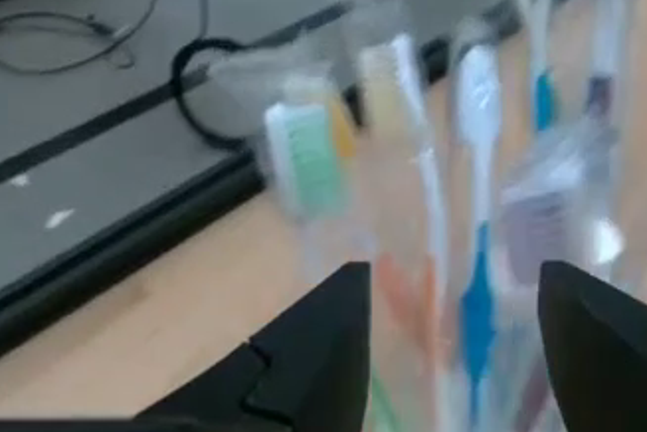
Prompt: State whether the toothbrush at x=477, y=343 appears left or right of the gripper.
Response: right

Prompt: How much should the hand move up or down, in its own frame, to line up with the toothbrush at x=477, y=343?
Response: down 0.068 metres

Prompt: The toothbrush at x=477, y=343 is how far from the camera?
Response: 0.208 metres

